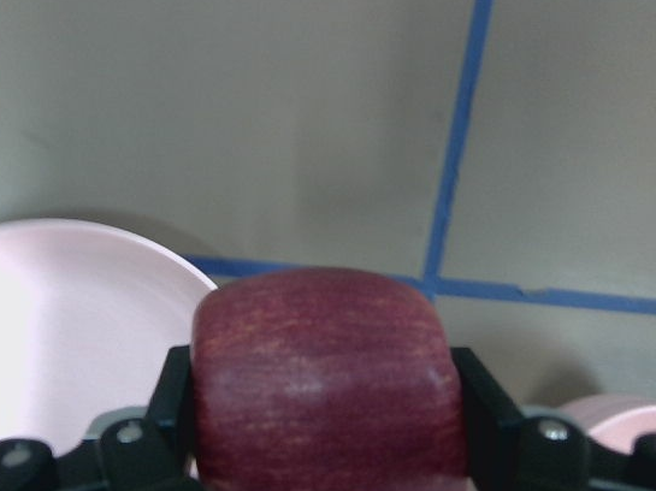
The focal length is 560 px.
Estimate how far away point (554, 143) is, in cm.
30.6
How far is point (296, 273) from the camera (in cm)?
15.2
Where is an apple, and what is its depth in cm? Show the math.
Pixel: (328, 386)
Edges: (195, 399), (460, 399)
Size in the image = 460 − 195 = 265 px
True size ≈ 6.3 cm
Depth = focal length × true size ÷ size in the image = 560 × 6.3 ÷ 265 = 13.3 cm
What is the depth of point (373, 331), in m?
0.13
